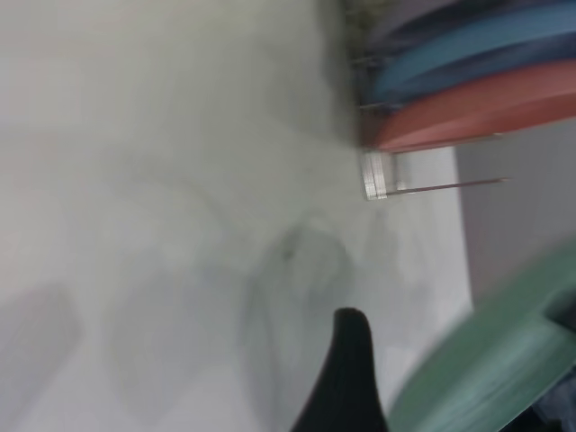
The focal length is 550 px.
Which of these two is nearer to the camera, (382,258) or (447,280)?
(382,258)

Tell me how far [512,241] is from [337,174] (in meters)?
0.58

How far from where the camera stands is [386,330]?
0.46 meters

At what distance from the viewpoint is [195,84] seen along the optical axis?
0.25 metres

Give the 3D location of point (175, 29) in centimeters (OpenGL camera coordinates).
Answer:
(-5.2, 8.5, -24.3)

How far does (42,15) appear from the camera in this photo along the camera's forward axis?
18.3cm

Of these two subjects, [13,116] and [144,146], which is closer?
[13,116]

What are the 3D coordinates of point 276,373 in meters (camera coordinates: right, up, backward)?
(-0.009, -0.082, -0.299)

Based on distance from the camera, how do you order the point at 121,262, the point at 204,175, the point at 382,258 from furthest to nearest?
the point at 382,258, the point at 204,175, the point at 121,262

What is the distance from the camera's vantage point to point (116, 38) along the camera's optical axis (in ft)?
0.69

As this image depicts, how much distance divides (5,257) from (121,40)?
0.311 feet

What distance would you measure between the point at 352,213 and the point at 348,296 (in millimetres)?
61

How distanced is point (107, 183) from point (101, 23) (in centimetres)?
5.9

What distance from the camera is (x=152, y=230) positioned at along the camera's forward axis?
8.71 inches

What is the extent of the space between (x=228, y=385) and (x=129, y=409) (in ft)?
0.20

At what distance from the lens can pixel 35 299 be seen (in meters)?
0.17

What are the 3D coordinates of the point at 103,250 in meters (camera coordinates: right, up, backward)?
(-0.068, -0.010, -0.199)

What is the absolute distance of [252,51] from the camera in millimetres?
297

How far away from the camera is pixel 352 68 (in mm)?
423

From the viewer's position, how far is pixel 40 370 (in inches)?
6.88

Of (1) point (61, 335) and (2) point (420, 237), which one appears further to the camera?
(2) point (420, 237)

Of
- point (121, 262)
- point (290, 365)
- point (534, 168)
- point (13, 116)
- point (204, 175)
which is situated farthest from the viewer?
point (534, 168)

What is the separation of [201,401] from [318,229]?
14.5cm
